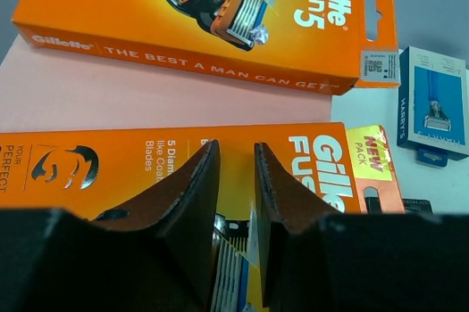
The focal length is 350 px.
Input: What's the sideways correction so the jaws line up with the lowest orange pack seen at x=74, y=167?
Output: Should be 7cm left.
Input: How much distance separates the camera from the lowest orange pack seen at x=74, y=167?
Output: 14cm or so.
